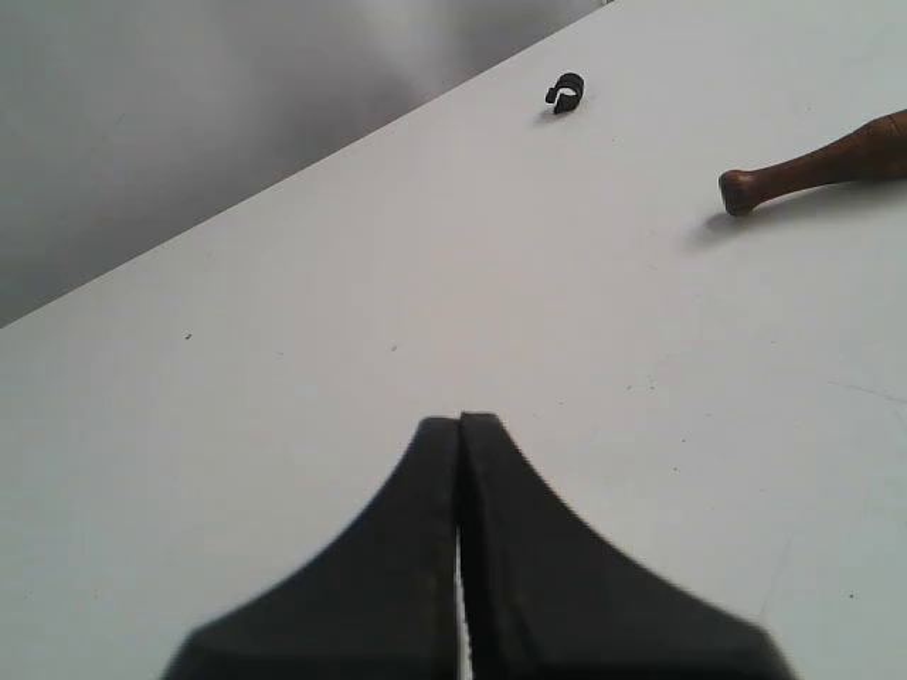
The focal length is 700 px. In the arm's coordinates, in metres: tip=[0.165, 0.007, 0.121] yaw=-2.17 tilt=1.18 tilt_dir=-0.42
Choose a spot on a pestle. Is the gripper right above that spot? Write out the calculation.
Pestle: pixel (815, 166)
Where the gripper would land: below the picture
Offset right in the picture ≈ 0.125 m
Offset up in the picture ≈ 0.220 m
Picture right, in the arm's axes = (cos(yaw), sin(yaw)) = (cos(-2.17), sin(-2.17)) = (-0.564, -0.826)
Picture up, in the arm's axes = (-sin(yaw), cos(yaw)) = (0.826, -0.564)
Move = offset right × picture right + offset up × picture up = 0.125 × (-0.564, -0.826) + 0.220 × (0.826, -0.564) = (0.111, -0.227) m
Target = tip + move = (0.165, 0.007) + (0.111, -0.227) = (0.276, -0.220) m
Length of the move = √(0.111² + (-0.227)²) = 0.253 m
Lined up (within 0.02 m)? 0.253 ≥ 0.02, so no
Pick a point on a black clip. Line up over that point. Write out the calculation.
Black clip: pixel (566, 95)
Where the gripper would land: below the picture
Offset right in the picture ≈ 0.019 m
Offset up in the picture ≈ 0.416 m
Picture right, in the arm's axes = (cos(yaw), sin(yaw)) = (cos(-2.17), sin(-2.17)) = (-0.564, -0.826)
Picture up, in the arm's axes = (-sin(yaw), cos(yaw)) = (0.826, -0.564)
Move = offset right × picture right + offset up × picture up = 0.019 × (-0.564, -0.826) + 0.416 × (0.826, -0.564) = (0.333, -0.250) m
Target = tip + move = (0.165, 0.007) + (0.333, -0.250) = (0.498, -0.243) m
Length of the move = √(0.333² + (-0.250)²) = 0.416 m
Lined up before the move (within 0.02 m)? 0.416 ≥ 0.02, so no
